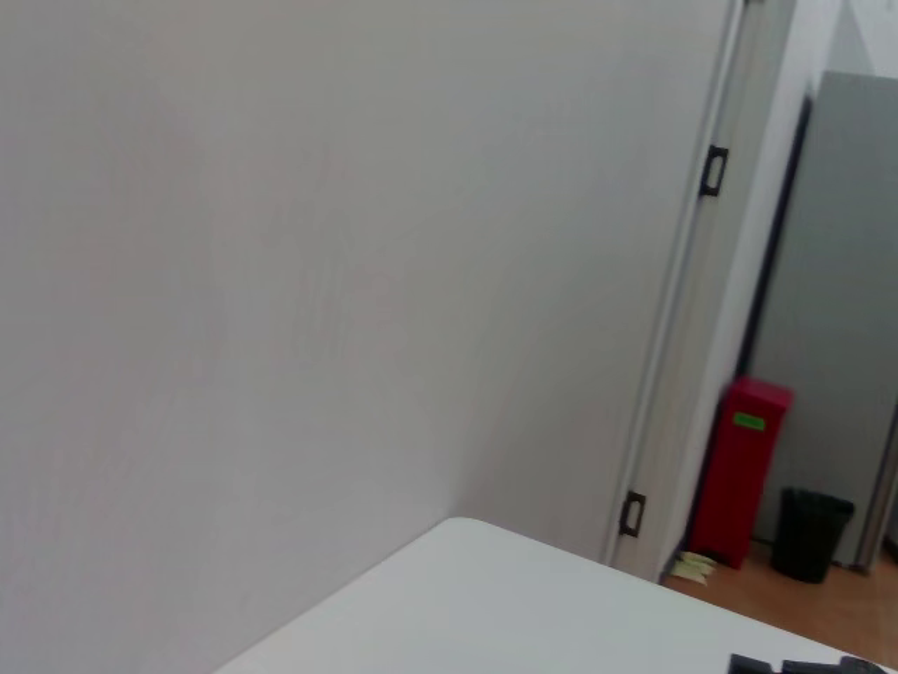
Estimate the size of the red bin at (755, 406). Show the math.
Physical size ≈ 54.9 cm
Edge pixels: (712, 556), (763, 382)
Apparent size = sqrt((763 - 712)^2 + (556 - 382)^2) = 181 px
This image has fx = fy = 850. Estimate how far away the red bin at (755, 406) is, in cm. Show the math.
Depth = focal length * physical size / apparent size = 850 * 54.9 / 181 = 257.8 cm
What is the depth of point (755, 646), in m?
0.63
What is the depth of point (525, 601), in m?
0.64
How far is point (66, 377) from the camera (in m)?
0.34
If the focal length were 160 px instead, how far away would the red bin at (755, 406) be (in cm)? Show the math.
Depth = focal length * physical size / apparent size = 160 * 54.9 / 181 = 48.5 cm
